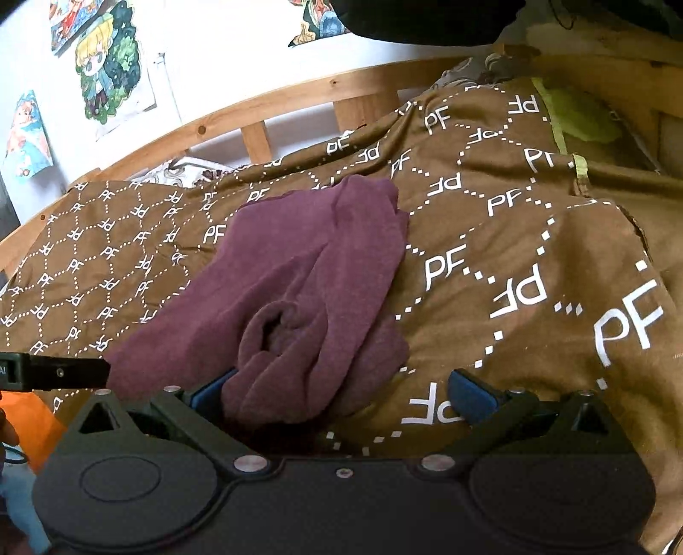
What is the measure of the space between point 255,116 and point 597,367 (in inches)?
24.82

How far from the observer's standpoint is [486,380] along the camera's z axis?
134 millimetres

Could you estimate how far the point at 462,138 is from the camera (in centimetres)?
27.2

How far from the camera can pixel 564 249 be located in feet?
0.426

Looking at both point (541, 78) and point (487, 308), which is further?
point (541, 78)

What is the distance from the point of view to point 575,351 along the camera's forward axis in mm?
94

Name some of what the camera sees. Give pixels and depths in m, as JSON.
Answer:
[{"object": "brown bedspread", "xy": [533, 255], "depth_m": 0.153}, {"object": "wooden bed rail", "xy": [255, 102], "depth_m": 0.508}, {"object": "purple garment", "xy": [298, 265], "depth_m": 0.199}]

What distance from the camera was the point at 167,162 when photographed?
57.7cm

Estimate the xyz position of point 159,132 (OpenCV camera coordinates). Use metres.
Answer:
(-0.452, -0.392, 0.601)

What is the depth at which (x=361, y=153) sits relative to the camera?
1.139ft

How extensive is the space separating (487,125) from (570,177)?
4.67 inches

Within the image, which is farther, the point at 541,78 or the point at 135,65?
the point at 135,65

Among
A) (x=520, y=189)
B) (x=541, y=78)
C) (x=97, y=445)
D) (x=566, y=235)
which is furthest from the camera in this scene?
(x=541, y=78)

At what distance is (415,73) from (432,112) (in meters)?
0.246

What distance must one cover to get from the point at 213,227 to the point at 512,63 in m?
0.472

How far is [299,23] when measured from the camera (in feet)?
1.496

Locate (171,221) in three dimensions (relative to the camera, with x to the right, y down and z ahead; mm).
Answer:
(-285, -120, 457)

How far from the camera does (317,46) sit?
486 mm
